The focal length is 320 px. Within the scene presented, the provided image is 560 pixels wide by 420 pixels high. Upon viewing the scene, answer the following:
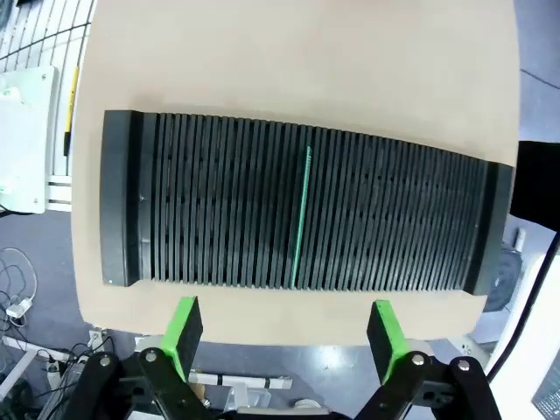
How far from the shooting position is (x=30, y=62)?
1.209ft

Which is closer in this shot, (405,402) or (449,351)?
(405,402)

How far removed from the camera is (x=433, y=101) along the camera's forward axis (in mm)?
341

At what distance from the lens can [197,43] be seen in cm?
29.5

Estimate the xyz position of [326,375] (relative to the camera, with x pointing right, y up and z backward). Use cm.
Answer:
(25.3, -82.9, -149.8)

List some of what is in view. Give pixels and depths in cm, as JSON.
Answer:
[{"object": "upright BCB", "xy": [303, 219], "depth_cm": 32.9}, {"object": "rack", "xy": [200, 210], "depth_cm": 31.2}]

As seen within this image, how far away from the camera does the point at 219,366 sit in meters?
1.41

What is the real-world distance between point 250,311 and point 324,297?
3.60 inches

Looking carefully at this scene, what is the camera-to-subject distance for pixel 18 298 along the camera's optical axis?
1.20 metres

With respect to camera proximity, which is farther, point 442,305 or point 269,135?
point 442,305

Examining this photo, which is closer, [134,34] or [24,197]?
[134,34]

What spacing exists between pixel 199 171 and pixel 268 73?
0.13m

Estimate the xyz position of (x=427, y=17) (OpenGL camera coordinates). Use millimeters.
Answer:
(194, 262, -315)

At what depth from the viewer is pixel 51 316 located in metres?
1.24

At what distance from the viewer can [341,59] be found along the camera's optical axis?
1.043ft

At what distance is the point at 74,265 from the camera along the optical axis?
0.33 metres

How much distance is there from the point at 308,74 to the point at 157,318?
1.104 ft

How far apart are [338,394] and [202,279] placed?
5.157 ft
